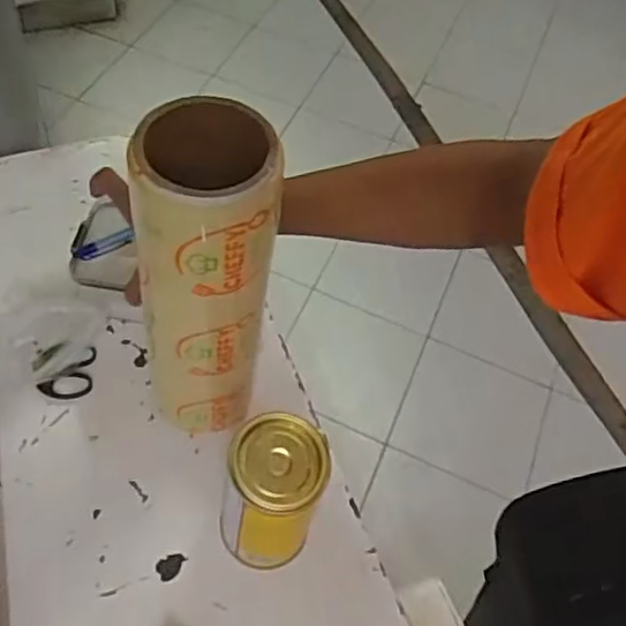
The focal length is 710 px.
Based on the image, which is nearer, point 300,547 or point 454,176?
point 454,176

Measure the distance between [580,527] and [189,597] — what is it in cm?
29.8

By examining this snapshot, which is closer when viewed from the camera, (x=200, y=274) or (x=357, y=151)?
(x=200, y=274)

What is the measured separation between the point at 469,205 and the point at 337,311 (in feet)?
3.924

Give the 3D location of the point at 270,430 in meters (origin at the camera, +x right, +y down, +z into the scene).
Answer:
(-0.031, 0.082, 0.509)

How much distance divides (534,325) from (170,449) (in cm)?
130.3

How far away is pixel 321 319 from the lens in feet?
5.524

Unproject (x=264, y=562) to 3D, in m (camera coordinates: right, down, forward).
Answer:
(-0.040, 0.201, 0.595)

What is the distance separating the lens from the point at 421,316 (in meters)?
1.736

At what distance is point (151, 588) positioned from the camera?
0.572 m

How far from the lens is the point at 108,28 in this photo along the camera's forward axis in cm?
209.8

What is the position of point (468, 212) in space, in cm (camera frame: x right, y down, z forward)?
(10.8, -7.1, 49.8)

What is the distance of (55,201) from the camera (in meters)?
0.769

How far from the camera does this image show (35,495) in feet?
1.953

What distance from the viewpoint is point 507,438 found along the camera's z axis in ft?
5.638

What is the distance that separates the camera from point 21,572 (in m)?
0.565

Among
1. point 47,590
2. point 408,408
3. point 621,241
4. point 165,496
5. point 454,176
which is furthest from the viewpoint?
point 408,408

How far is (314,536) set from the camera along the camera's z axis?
0.613 meters

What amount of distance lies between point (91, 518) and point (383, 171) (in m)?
0.370

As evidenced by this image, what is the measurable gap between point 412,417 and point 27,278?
1172 mm

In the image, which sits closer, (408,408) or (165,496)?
(165,496)

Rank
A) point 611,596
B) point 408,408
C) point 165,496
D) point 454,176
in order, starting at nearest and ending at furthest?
point 611,596 < point 454,176 < point 165,496 < point 408,408

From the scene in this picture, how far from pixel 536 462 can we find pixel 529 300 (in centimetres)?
38.0
